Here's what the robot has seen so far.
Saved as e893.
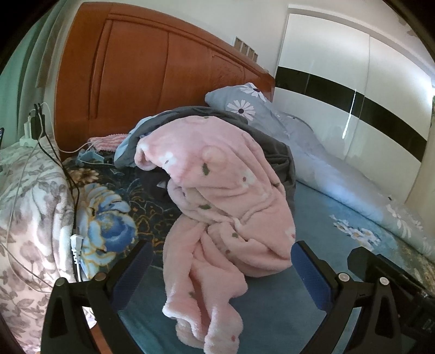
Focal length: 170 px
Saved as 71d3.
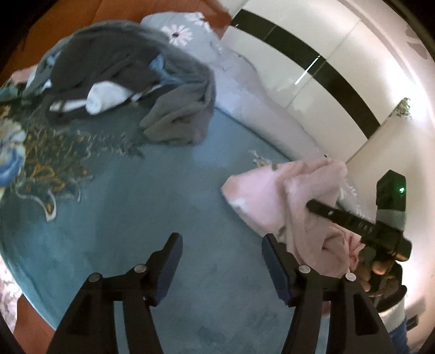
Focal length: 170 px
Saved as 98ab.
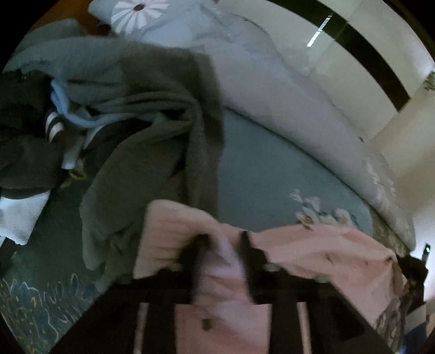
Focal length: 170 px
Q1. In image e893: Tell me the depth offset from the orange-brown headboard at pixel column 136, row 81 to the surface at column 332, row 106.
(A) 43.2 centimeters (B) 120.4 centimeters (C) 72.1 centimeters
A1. (C) 72.1 centimeters

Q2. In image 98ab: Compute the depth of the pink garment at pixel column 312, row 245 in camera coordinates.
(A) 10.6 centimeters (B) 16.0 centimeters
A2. (B) 16.0 centimeters

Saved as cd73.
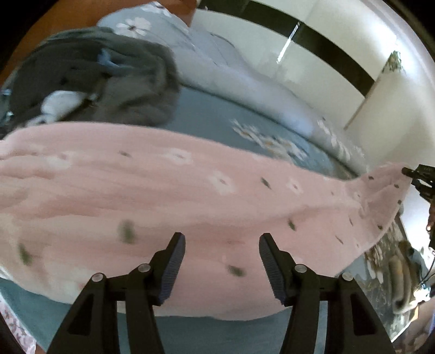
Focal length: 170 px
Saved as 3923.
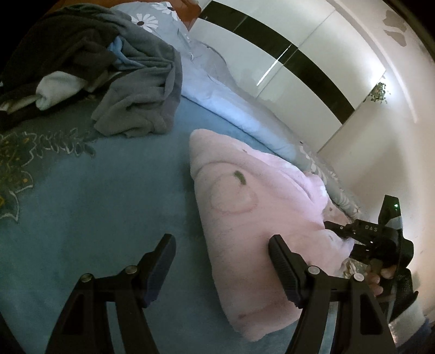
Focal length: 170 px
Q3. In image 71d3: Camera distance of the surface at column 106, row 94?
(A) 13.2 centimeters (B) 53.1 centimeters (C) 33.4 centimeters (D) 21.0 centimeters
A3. (D) 21.0 centimeters

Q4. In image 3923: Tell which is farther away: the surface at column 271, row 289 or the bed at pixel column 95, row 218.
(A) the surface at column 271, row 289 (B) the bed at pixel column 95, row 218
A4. (B) the bed at pixel column 95, row 218

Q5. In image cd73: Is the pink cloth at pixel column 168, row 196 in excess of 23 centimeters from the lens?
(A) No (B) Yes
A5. (A) No

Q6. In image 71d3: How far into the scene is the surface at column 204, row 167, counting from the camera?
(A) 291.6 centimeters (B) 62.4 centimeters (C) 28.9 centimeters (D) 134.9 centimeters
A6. (C) 28.9 centimeters

